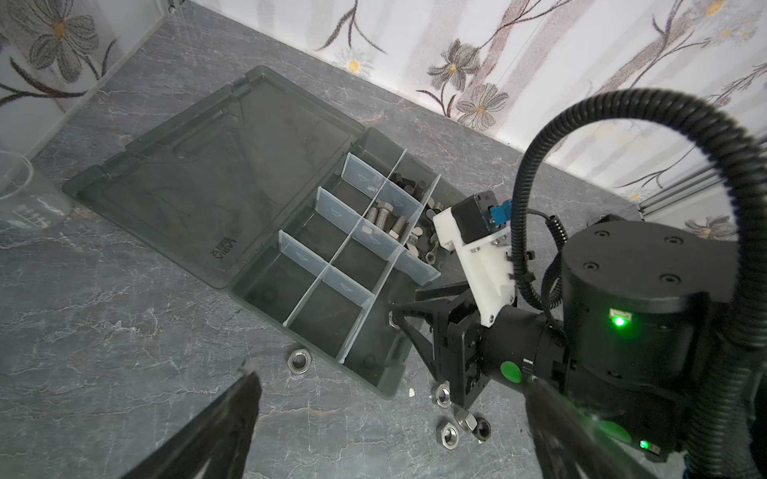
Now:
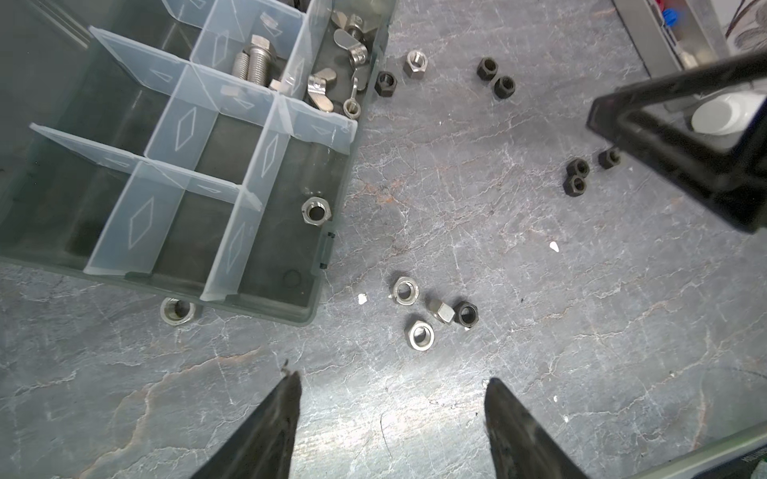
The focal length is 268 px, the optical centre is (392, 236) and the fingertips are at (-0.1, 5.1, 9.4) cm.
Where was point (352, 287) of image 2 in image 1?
[406, 381]
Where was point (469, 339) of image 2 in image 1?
[480, 452]
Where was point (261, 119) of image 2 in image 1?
[383, 253]
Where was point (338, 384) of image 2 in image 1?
[383, 459]
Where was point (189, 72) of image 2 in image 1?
[349, 213]
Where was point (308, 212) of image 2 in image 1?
[392, 318]
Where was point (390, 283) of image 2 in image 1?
[432, 386]
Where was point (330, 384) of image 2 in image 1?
[378, 457]
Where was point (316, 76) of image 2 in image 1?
[412, 232]
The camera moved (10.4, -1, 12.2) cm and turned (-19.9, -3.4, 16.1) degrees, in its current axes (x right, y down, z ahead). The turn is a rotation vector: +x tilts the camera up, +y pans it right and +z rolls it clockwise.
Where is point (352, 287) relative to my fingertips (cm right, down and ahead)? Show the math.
Same point in image 1: (406, 381)
Lens distortion: small
Corrected for the turn = (406, 381) rotated by (19.9, 3.4, -16.1) degrees = (443, 267)
Parallax in x = 443 - 352 = 91 px
Pixels from centre = 443 - 392 = 51 px
Depth = (focal length * move right - pixels from centre * move ahead) / parallax = (268 * 10.4 - 51 * 12.2) / 91 = (2787.2 - 622.2) / 91 = 2165 / 91 = 23.8 cm
Right of the camera ≈ -3.5 cm
Down from the camera ≈ 4.2 cm
From the fingertips = (right, down, depth) - fingertips = (-3.5, 4.2, 23.8) - (-0.1, 5.1, 9.4) = (-3.4, -0.9, 14.4) cm
Between the fingers? no
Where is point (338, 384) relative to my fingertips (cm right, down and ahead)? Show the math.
Same point in image 1: (383, 459)
Lens distortion: small
Corrected for the turn = (383, 459) rotated by (19.9, 3.4, -16.1) degrees = (439, 328)
Parallax in x = 439 - 338 = 101 px
Pixels from centre = 439 - 392 = 47 px
Depth = (focal length * move right - pixels from centre * move ahead) / parallax = (268 * 10.4 - 47 * 12.2) / 101 = (2787.2 - 573.4) / 101 = 2213.8 / 101 = 21.9 cm
Right of the camera ≈ -4.5 cm
Down from the camera ≈ 11.3 cm
From the fingertips = (right, down, depth) - fingertips = (-4.5, 11.3, 21.9) - (-0.1, 5.1, 9.4) = (-4.4, 6.2, 12.5) cm
Between the fingers? no
